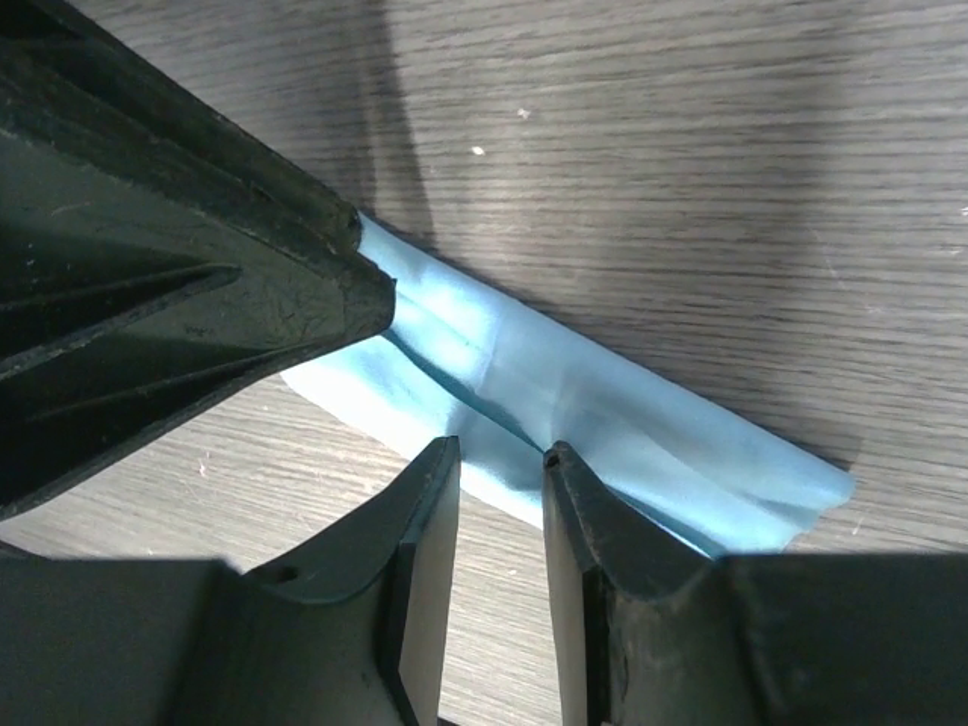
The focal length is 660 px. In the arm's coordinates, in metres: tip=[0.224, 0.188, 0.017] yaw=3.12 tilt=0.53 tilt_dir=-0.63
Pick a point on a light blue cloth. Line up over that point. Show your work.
Light blue cloth: pixel (475, 371)
Going straight down, the gripper lands at: (504, 438)
Gap right in the image ≈ -0.007 m
Gap up in the image ≈ 0.017 m
Image right, in the arm's axes = (cos(yaw), sin(yaw)) = (cos(3.12), sin(3.12)) = (-1.000, 0.022)
Image up, in the arm's axes = (-sin(yaw), cos(yaw)) = (-0.022, -1.000)
Move = gap right × image right + gap up × image up = -0.007 × (-1.000, 0.022) + 0.017 × (-0.022, -1.000) = (0.007, -0.017) m
Target = tip + move = (0.224, 0.188) + (0.007, -0.017) = (0.231, 0.171) m
Length of the move = √(0.007² + (-0.017)²) = 0.018 m
Lined up before the move (within 0.02 m)? 0.018 < 0.02, so yes
